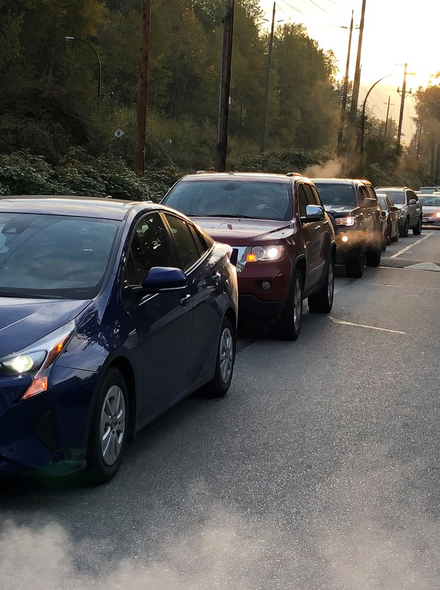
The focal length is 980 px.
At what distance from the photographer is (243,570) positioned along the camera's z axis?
4.06 meters

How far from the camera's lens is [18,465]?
4.58m

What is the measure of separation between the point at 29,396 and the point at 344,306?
9465 millimetres

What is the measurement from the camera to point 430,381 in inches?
329

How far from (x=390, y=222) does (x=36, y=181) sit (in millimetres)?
10608

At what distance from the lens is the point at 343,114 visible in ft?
218

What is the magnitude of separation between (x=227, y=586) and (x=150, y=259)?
2654 millimetres

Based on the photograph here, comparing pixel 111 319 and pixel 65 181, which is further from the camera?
pixel 65 181

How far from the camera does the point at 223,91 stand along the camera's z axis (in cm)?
2904

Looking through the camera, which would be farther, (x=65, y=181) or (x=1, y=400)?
(x=65, y=181)

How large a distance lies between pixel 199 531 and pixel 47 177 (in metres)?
18.8

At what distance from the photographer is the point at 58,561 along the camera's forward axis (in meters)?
4.07

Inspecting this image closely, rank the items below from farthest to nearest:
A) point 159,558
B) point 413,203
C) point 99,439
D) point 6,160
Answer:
point 413,203 > point 6,160 > point 99,439 > point 159,558

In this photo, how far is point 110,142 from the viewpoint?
5465cm

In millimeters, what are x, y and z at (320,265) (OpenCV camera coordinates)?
(1219, -362, 11830)

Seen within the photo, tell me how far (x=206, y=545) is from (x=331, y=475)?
1352mm

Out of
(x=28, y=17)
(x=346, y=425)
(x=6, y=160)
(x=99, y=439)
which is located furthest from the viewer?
(x=28, y=17)

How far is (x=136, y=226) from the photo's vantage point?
607 centimetres

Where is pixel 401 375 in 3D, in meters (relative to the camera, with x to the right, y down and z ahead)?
(1.60, 0.71, 8.59)

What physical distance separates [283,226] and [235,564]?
6784 mm

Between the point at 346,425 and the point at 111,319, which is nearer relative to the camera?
the point at 111,319

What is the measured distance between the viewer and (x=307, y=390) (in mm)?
7878

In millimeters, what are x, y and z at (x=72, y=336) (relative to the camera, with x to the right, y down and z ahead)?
(-728, 207, 4826)
